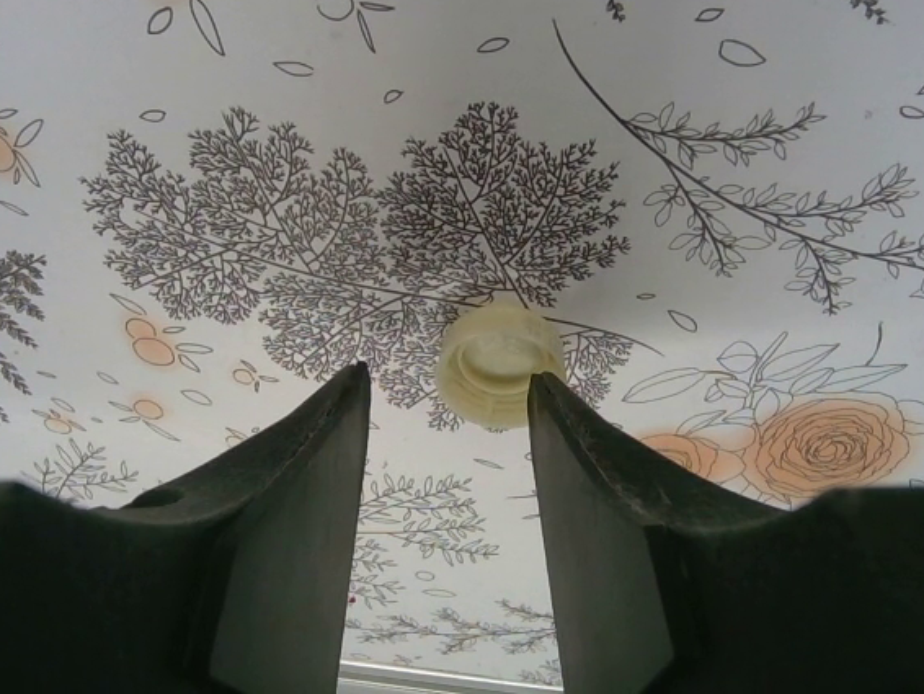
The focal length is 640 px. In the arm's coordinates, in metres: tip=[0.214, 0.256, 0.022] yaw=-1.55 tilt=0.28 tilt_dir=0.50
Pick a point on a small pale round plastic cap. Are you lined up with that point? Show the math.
Small pale round plastic cap: at (497, 347)
Going straight down, the gripper lands at: (453, 358)
Gap right in the picture ≈ 0.010 m
Gap up in the picture ≈ 0.005 m
Picture right, in the arm's axes = (cos(yaw), sin(yaw)) = (cos(-1.55), sin(-1.55)) = (0.021, -1.000)
Picture up, in the arm's axes = (-sin(yaw), cos(yaw)) = (1.000, 0.021)
Move = gap right · picture right + gap up · picture up = 0.010 · (0.021, -1.000) + 0.005 · (1.000, 0.021) = (0.005, -0.010) m
New position = tip + move = (0.214, 0.256) + (0.005, -0.010) = (0.219, 0.246) m
Distance to move = √(0.005² + (-0.010)²) = 0.011 m
Lined up (within 0.02 m)? 0.011 < 0.02, so yes
